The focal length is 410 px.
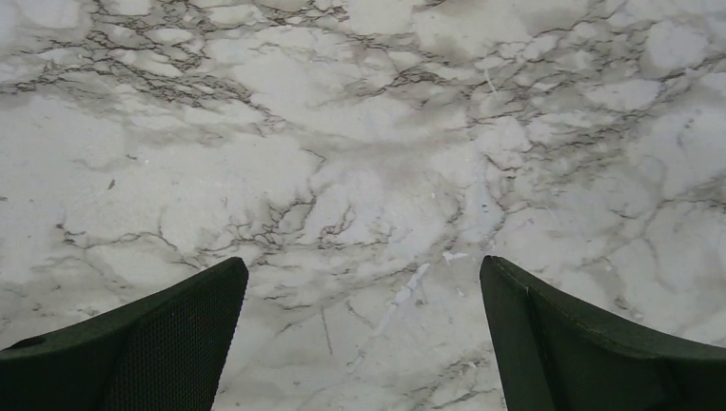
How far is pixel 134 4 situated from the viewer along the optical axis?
10.48 inches

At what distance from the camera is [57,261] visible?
0.241 metres

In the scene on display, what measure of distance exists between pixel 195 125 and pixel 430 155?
0.156 m

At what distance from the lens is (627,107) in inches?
13.00

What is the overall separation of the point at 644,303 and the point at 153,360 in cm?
35.1

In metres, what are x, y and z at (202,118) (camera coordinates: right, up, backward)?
(-0.101, 0.055, -0.266)

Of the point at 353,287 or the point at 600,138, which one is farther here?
the point at 600,138

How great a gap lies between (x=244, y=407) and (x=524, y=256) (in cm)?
21.5

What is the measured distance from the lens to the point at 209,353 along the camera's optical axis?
0.119 metres

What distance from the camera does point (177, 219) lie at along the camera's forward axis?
0.256m

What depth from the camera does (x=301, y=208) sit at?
0.271 metres

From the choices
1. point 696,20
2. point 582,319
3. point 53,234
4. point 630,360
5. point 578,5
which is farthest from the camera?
point 696,20

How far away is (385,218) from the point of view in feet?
0.921

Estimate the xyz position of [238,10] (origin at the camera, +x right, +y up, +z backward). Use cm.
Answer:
(-8.2, 12.9, -27.8)

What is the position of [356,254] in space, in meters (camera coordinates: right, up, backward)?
(-0.004, -0.033, -0.274)

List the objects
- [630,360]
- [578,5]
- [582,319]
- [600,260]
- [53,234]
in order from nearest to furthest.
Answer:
1. [630,360]
2. [582,319]
3. [53,234]
4. [600,260]
5. [578,5]

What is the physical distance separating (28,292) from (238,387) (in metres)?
0.129

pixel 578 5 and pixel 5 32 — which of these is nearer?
pixel 5 32

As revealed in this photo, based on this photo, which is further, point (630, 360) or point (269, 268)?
point (269, 268)

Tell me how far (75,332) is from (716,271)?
432 millimetres

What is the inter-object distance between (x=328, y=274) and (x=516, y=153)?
0.165 m

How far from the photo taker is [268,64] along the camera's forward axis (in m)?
0.278

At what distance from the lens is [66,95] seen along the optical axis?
253 millimetres
